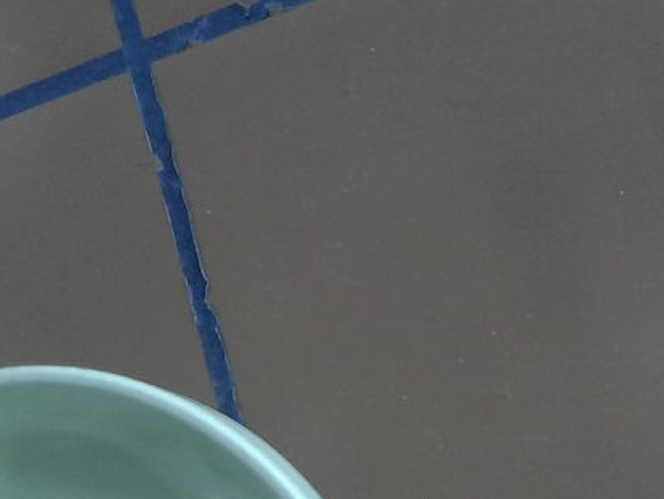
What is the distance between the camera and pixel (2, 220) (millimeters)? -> 327 mm
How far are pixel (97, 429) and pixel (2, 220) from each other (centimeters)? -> 17.4 cm
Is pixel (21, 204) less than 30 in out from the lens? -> Yes
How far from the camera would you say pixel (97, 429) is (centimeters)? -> 18.7 cm
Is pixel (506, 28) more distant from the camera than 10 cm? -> Yes
